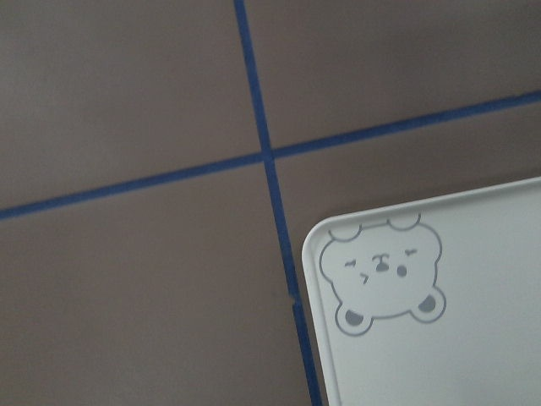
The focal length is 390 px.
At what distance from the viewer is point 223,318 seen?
14.66 inches

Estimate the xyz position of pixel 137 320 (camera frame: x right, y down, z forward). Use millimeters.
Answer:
(-128, 111, 377)

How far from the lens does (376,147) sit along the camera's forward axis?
14.38 inches

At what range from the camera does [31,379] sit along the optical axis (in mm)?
383

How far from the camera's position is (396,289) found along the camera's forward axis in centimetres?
35.9

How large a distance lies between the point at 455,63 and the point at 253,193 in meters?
0.22

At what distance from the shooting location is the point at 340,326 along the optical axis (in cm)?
36.2

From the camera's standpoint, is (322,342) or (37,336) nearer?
(322,342)

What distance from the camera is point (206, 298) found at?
1.225 ft

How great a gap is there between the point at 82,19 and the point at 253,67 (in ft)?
0.57

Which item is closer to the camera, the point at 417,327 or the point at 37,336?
the point at 417,327

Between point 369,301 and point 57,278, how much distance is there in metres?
0.30

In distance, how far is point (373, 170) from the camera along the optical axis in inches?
14.38

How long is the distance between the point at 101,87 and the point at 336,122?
228 mm

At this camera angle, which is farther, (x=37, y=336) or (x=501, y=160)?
(x=37, y=336)

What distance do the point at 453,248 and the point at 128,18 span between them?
0.38 metres

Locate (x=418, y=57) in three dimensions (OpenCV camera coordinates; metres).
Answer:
(0.136, -0.137, 0.364)

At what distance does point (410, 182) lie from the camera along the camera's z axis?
14.29 inches

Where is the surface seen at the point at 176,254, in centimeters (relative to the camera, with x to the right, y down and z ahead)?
(-9.0, 4.7, 37.6)

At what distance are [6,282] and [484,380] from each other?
463 millimetres

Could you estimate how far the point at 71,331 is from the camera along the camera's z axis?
1.250 ft
